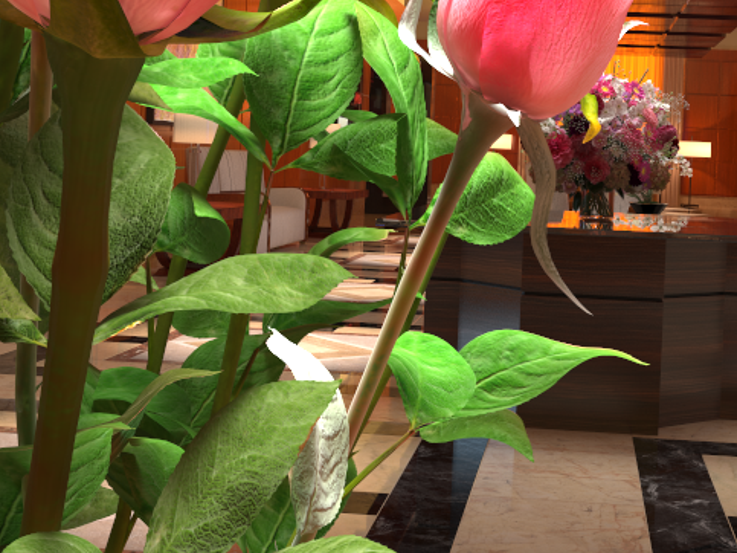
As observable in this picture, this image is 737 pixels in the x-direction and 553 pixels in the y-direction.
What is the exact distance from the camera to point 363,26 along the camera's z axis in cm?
38

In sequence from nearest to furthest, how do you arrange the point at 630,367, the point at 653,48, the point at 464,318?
1. the point at 630,367
2. the point at 464,318
3. the point at 653,48

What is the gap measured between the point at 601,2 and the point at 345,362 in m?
6.11

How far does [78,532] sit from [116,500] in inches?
124

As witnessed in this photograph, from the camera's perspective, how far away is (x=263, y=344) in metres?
0.42

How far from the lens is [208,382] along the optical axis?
1.40ft

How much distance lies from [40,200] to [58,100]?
86 millimetres

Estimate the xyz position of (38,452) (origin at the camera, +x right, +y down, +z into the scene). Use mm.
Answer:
(-54, 29, 232)

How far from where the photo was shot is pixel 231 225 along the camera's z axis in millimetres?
11108

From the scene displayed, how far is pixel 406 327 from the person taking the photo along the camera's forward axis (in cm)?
40

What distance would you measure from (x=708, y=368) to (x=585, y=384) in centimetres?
59

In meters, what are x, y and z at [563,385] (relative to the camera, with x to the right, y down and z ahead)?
(0.71, 0.40, 4.96)

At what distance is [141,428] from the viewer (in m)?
0.41

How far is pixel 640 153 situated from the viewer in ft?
17.7

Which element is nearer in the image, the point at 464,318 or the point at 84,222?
the point at 84,222

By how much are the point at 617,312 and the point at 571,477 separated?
86 cm

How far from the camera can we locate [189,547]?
0.25m

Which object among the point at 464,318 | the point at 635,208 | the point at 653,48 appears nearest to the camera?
the point at 464,318

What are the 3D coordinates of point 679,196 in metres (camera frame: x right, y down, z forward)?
(7.43, -1.90, 31.84)

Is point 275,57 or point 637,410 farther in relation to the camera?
point 637,410

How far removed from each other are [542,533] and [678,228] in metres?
1.80

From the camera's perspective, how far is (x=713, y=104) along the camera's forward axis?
31.5 m

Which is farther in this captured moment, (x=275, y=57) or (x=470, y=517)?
(x=470, y=517)
